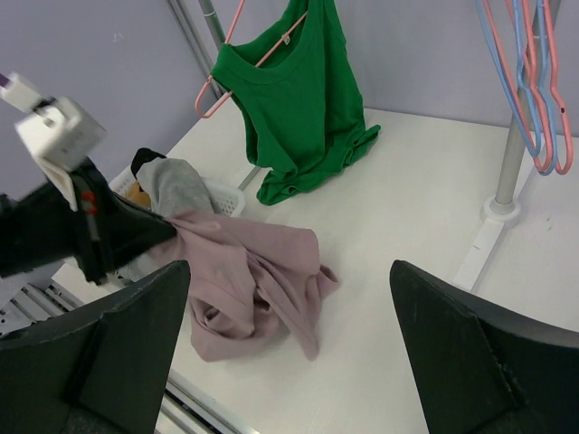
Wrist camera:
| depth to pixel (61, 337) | 0.07 m |
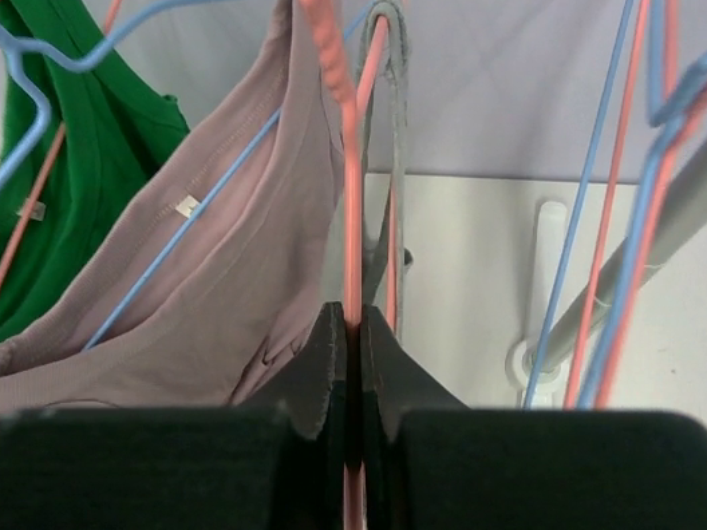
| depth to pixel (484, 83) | 0.47 m |
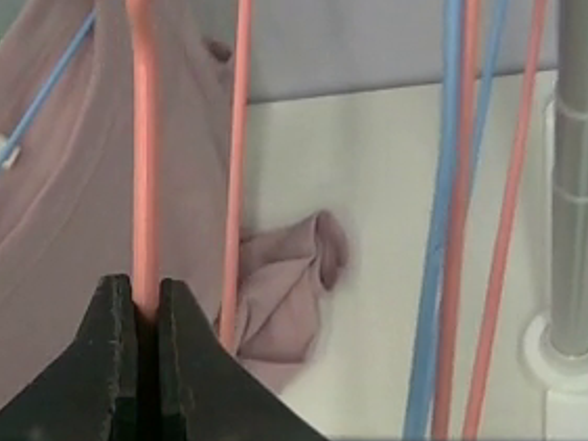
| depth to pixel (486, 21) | 0.60 m |
